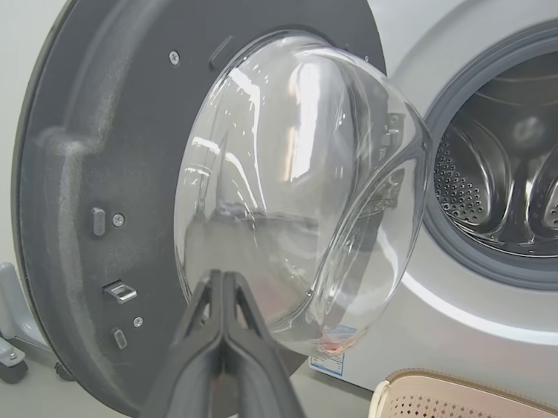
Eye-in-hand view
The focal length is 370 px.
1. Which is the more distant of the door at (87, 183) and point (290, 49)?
That's point (290, 49).
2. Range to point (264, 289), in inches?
Looks like 10.2 inches.
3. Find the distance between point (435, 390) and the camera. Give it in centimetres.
About 59.7 centimetres from the camera.
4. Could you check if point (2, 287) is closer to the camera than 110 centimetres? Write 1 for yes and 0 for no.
1
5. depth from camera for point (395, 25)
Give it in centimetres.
I'd estimate 48.9 centimetres.
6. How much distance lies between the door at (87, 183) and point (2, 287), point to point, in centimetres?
It's about 78.5 centimetres.
